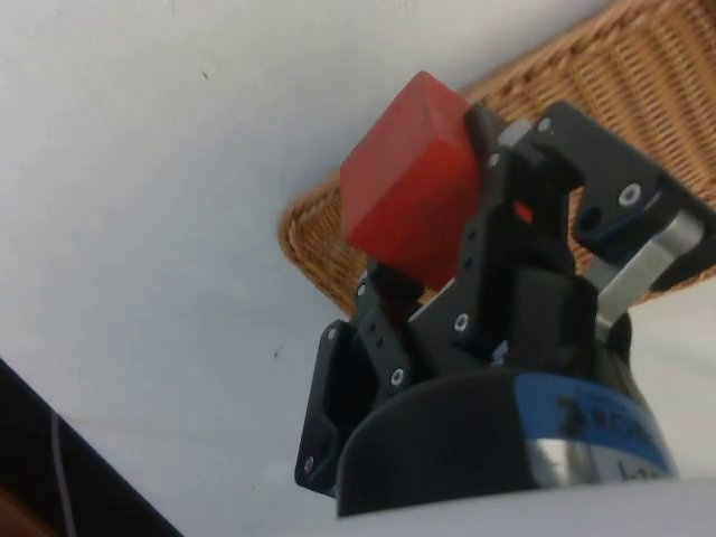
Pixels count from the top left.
So how far away from us is the spot at pixel <182, 444> in this picture? Give it in cm. No need to be exact. Tell me briefly.
67 centimeters or so.
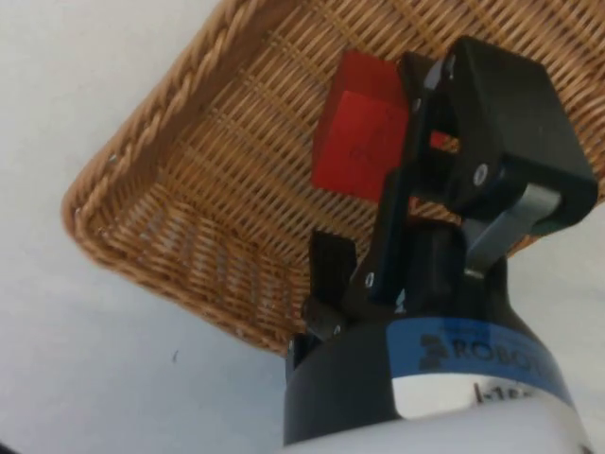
So how far away from us is the spot at pixel <231, 40> in this picture? Give it in cm. No need to be exact. Tell me briefly.
23 centimeters or so.
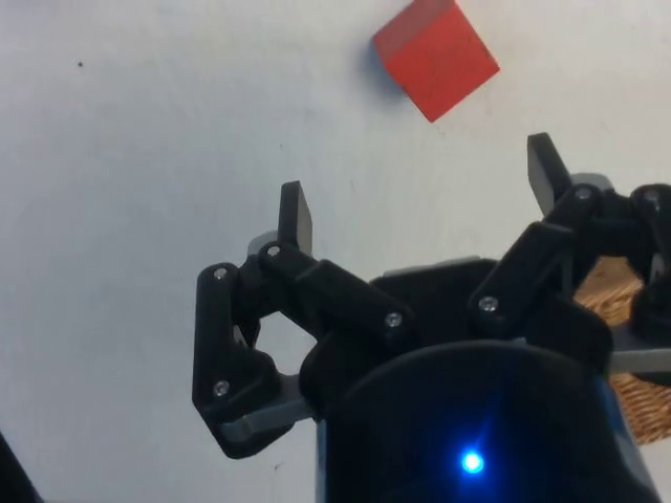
So how far away from us is the spot at pixel <489, 95> in this picture? Give it in cm. No need to be exact. Tell me briefly.
43 centimeters or so.
